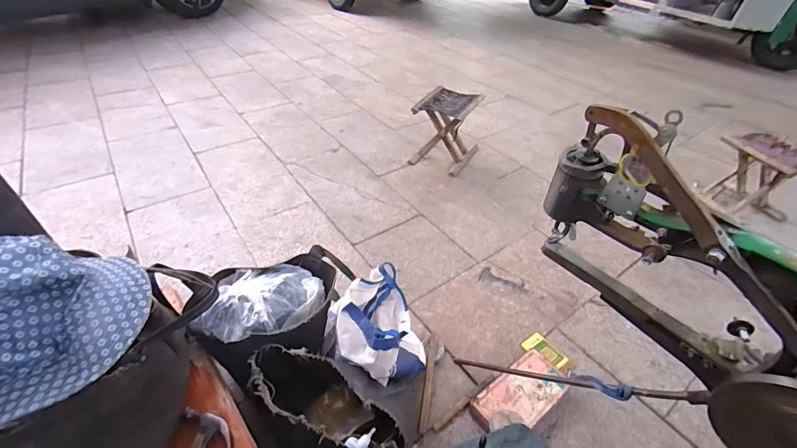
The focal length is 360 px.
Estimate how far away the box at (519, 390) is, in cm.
84.0
